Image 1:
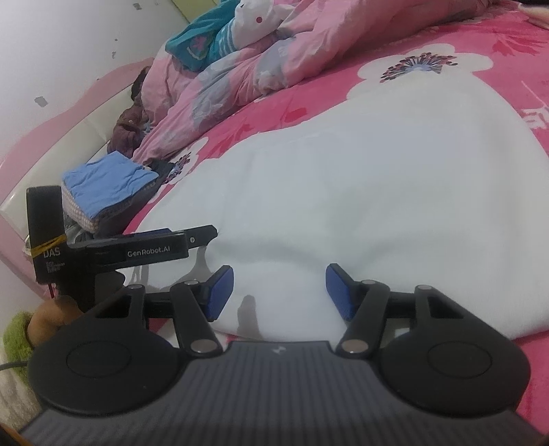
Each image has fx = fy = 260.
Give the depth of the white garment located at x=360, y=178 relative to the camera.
0.196 m
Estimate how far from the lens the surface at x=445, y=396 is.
0.033 m
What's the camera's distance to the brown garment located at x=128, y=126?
0.980 m
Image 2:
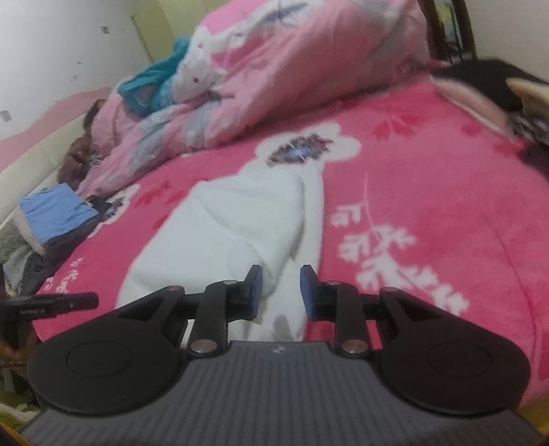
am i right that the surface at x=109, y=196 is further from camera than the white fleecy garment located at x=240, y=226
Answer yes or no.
yes
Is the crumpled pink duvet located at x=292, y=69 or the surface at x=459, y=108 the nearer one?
the surface at x=459, y=108
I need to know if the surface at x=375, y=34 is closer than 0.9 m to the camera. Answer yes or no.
yes
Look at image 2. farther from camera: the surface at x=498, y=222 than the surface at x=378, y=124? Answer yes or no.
no
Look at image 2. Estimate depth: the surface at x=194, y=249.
0.278 m
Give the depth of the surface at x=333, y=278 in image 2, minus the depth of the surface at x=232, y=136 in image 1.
-0.344 m
